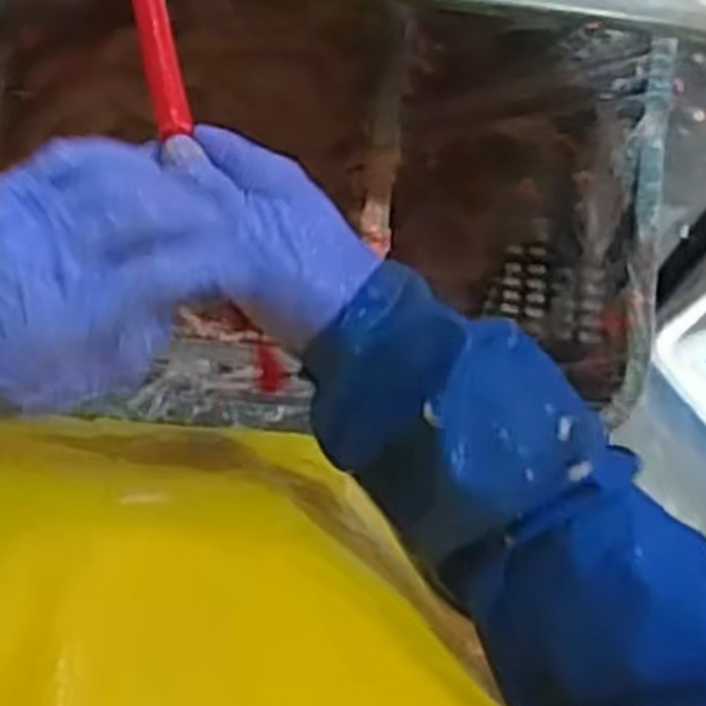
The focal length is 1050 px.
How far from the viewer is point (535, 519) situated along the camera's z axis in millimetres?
422

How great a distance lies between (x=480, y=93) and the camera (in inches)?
33.49

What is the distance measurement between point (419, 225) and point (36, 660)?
26.81 inches

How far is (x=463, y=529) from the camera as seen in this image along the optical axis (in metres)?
0.437

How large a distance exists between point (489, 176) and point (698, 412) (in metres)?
0.235

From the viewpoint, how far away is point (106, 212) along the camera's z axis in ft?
1.268

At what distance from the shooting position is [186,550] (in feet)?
1.209

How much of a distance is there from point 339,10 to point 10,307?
553 mm

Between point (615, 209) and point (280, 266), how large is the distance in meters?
0.393

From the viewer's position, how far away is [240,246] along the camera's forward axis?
0.436m

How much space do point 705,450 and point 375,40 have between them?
408mm

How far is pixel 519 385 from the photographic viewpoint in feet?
1.449

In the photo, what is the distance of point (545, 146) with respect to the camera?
0.820 meters

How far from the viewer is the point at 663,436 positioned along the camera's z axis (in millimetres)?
857

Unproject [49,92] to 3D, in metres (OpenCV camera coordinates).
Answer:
(-0.254, -0.218, 0.831)

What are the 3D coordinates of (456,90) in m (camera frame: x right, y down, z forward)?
(0.085, -0.220, 0.870)

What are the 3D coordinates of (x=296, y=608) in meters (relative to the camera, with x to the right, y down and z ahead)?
(-0.019, 0.079, 0.346)
